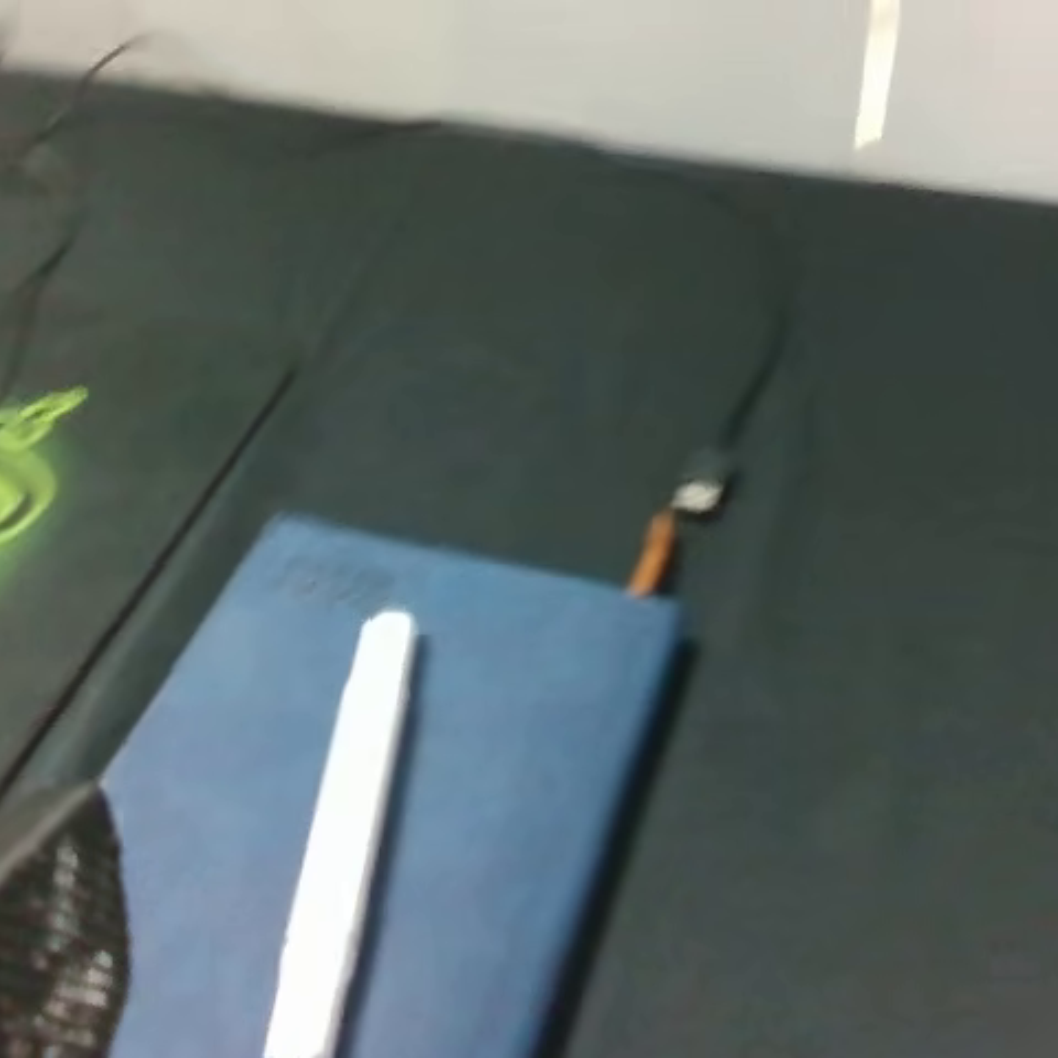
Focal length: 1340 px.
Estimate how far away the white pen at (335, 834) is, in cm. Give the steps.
True size ≈ 1.9 cm
Edges: (312, 829), (377, 843)
Apparent size = sqrt((377 - 312)^2 + (843 - 829)^2) = 66 px
Distance = focal length * true size / apparent size = 1340 * 1.9 / 66 = 38.6 cm
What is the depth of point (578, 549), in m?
0.500
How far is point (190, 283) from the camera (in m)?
0.625
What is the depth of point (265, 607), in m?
0.464
